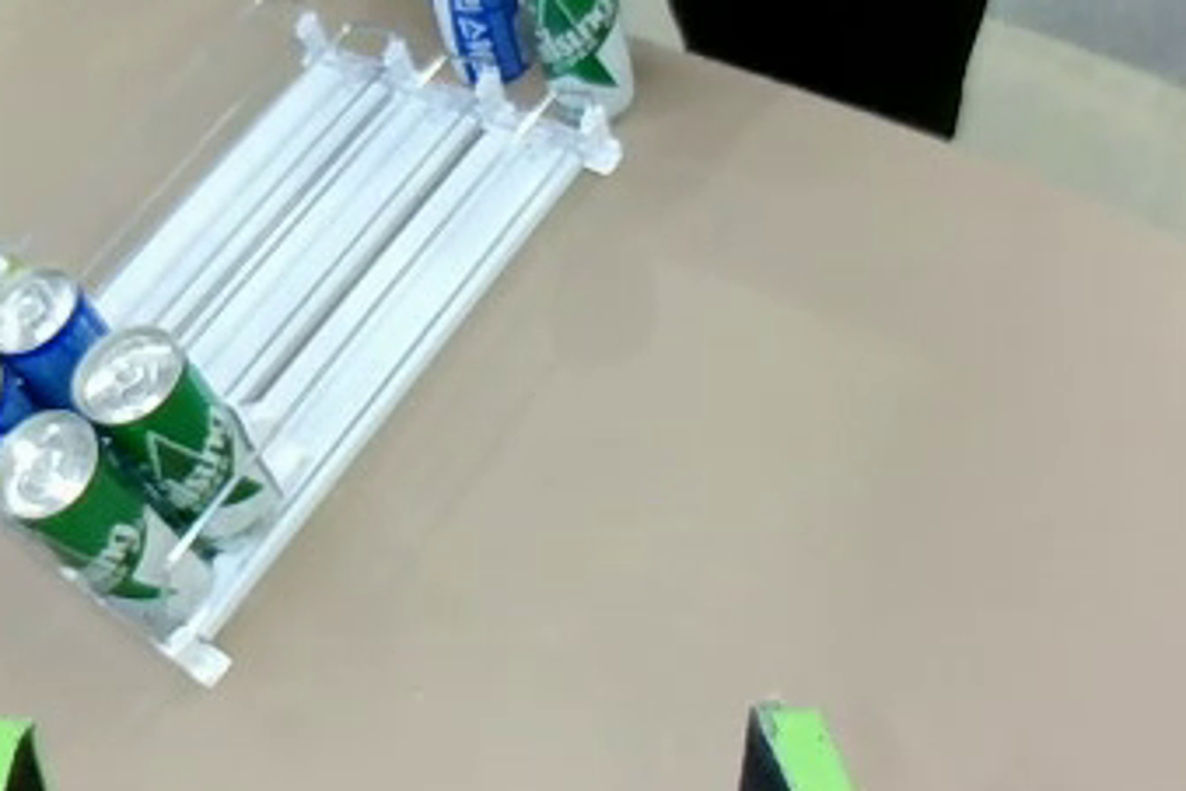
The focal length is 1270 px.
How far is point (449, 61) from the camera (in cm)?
81.5
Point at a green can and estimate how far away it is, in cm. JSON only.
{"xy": [180, 439], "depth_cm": 55.3}
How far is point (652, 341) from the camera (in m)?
0.655
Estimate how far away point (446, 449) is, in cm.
65.1
